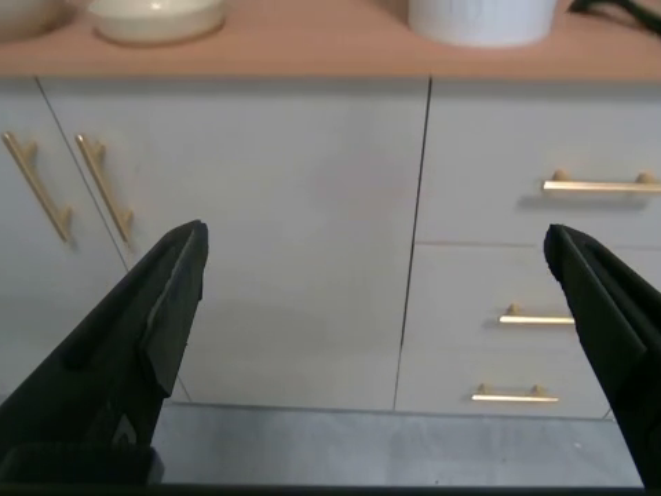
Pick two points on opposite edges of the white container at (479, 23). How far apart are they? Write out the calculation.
Actual span: about 13.0 cm
Edge pixels: (409, 23), (551, 23)
Span in the image = 551 - 409 = 142 px
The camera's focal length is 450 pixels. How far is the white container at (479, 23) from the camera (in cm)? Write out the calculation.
Distance = focal length * actual span / span in the image = 450 * 13.0 / 142 = 41.2 cm
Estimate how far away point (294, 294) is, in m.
0.648
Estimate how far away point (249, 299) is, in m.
0.660
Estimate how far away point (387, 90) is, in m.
0.426
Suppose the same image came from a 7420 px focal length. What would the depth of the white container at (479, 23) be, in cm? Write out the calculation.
Distance = focal length * actual span / span in the image = 7420 * 13.0 / 142 = 679.3 cm
